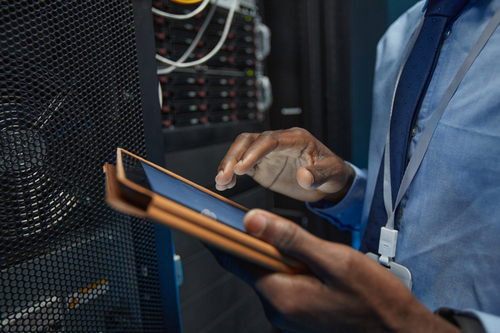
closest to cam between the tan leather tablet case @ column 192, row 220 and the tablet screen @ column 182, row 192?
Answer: the tan leather tablet case
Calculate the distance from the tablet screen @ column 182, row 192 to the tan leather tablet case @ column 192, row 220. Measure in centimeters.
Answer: 9.3cm
